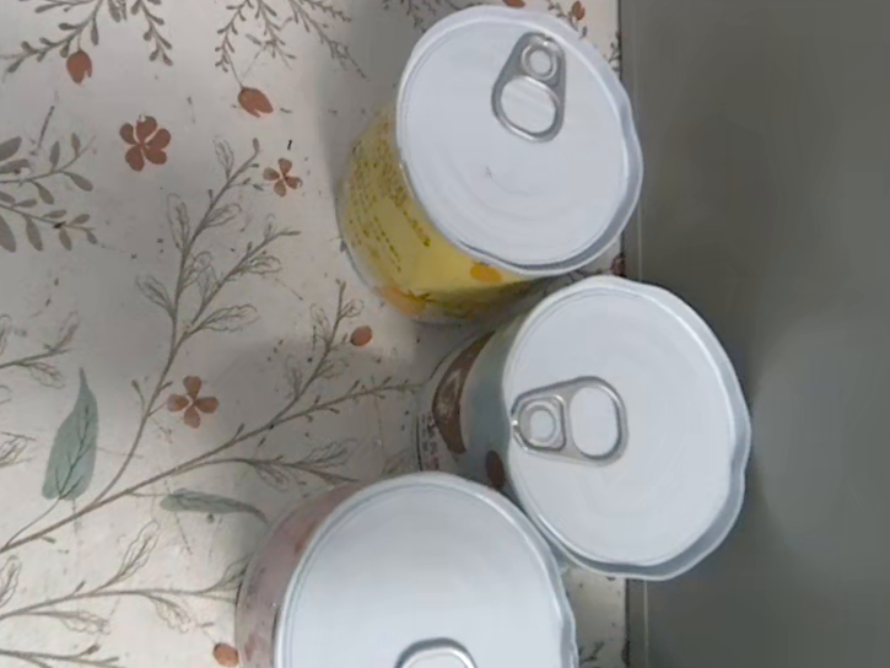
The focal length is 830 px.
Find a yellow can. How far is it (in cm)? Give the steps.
Position in the image: (492, 181)
Opposite edges: (384, 108), (614, 244)
Span in the image = √((614 - 384)² + (244 - 108)²) = 267 px
Actual span ≈ 7.3 cm
Depth = focal length · actual span / span in the image = 830 · 7.3 / 267 = 22.7 cm
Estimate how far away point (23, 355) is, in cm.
24.2
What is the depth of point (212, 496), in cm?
24.7
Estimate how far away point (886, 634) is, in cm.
18.3
